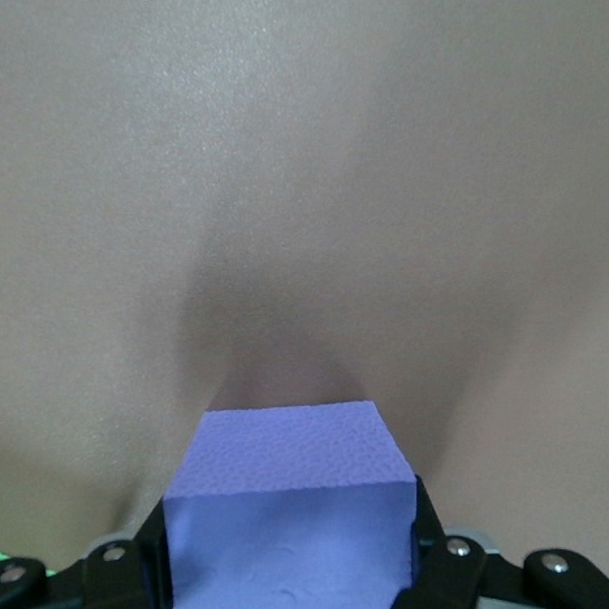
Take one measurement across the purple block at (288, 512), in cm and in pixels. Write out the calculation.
Actual span ≈ 5.7 cm
Edges: (165, 512), (414, 512)
Span in pixels = 414 - 165 = 249 px
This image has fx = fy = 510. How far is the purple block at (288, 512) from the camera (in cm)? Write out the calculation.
Depth = focal length * actual span / span in pixels = 510 * 5.7 / 249 = 11.7 cm
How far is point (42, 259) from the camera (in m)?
0.160
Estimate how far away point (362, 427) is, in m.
0.153
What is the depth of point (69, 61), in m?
0.153
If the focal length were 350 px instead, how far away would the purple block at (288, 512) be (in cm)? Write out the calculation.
Depth = focal length * actual span / span in pixels = 350 * 5.7 / 249 = 8.0 cm
